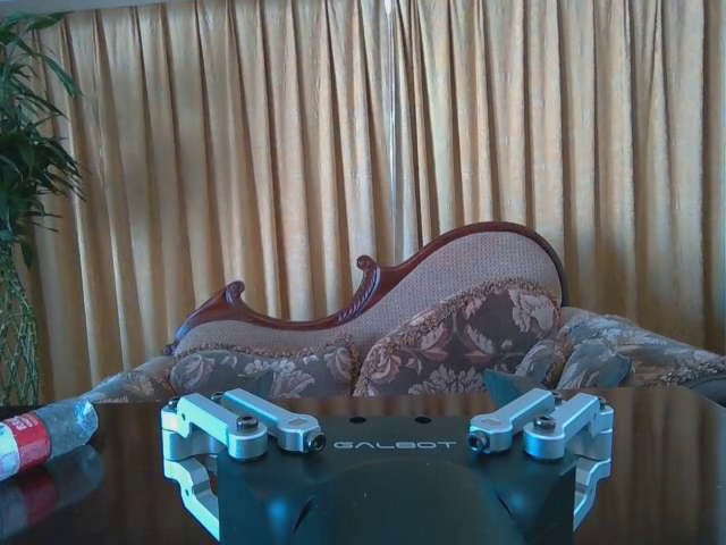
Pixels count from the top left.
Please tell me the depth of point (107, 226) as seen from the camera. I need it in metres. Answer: Roughly 2.482 m from the viewpoint.
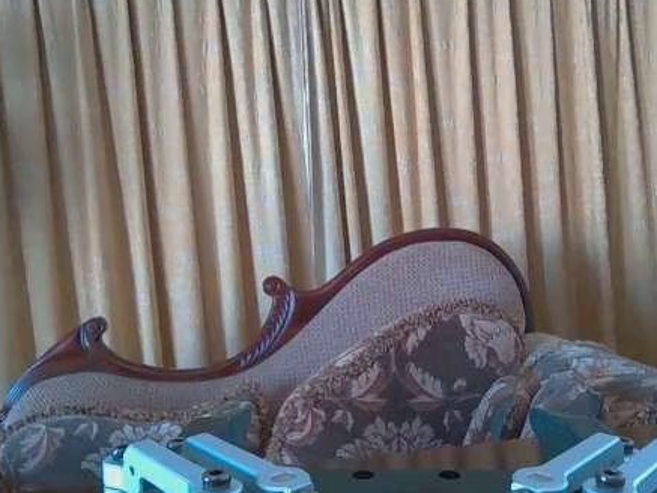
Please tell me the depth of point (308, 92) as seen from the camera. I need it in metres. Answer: Roughly 2.405 m from the viewpoint.
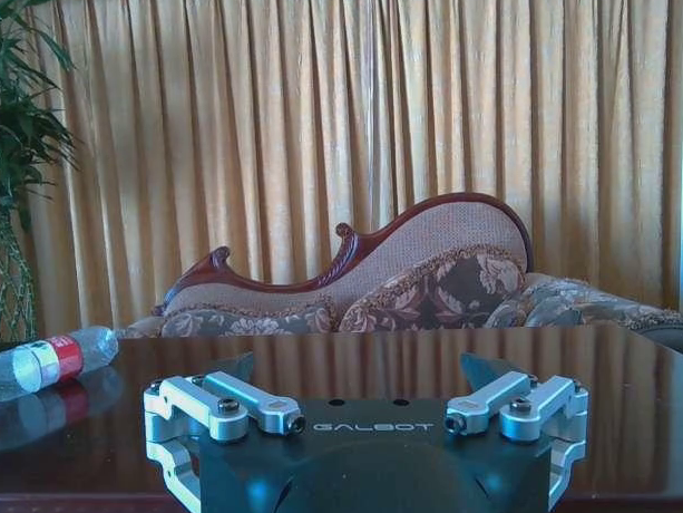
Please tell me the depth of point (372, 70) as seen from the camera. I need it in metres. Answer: Roughly 2.400 m from the viewpoint.
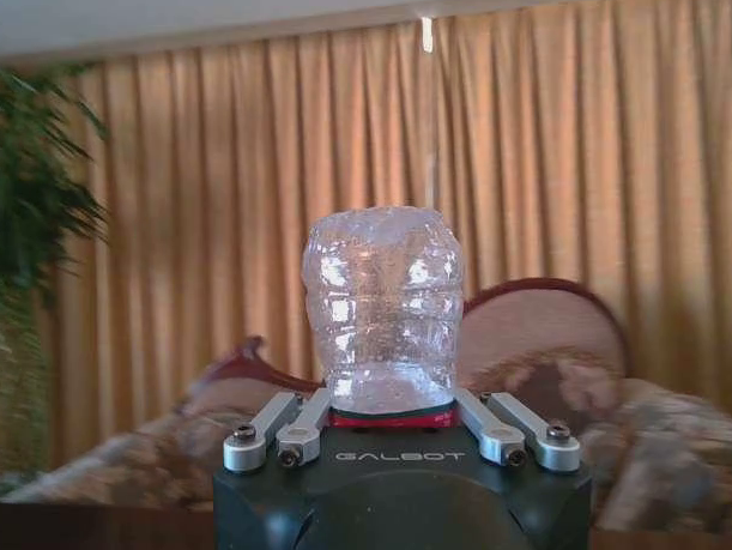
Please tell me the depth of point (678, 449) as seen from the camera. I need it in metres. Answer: Roughly 0.929 m from the viewpoint.
